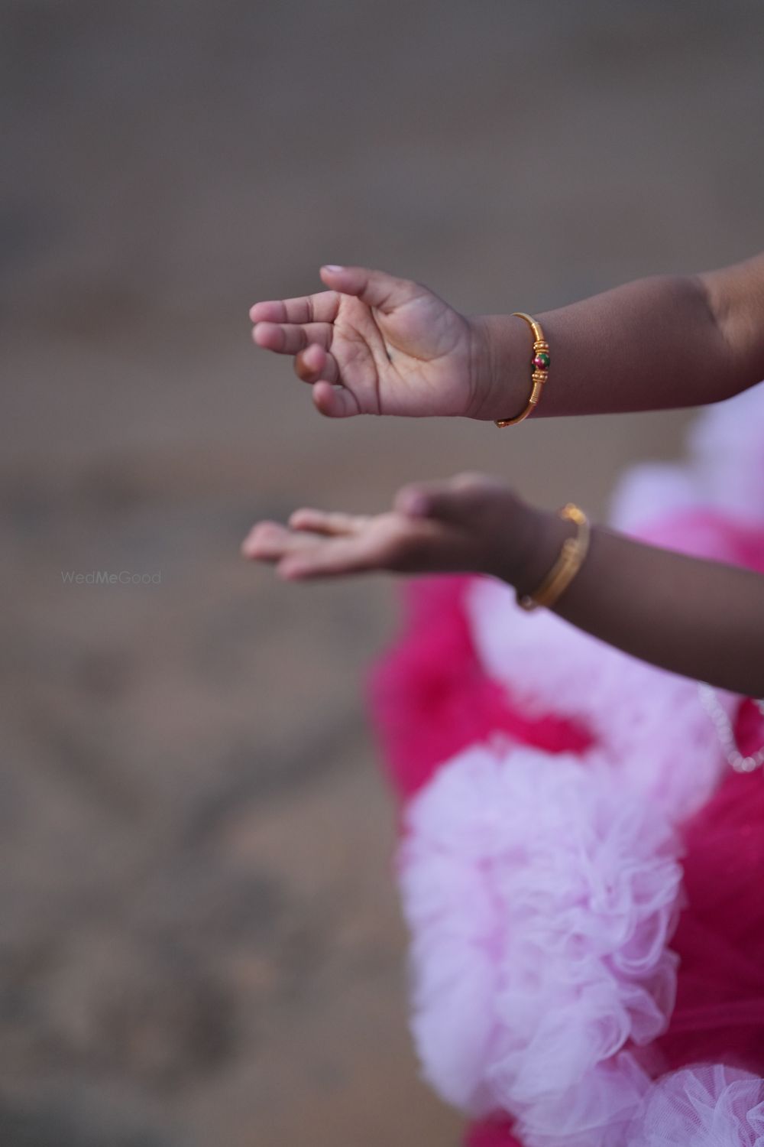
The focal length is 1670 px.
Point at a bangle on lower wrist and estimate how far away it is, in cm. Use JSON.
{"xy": [561, 563], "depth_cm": 63.3}
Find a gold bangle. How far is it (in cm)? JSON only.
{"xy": [536, 373], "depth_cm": 65.8}
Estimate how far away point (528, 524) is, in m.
0.62
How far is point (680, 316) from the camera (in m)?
0.69
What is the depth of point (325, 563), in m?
0.58
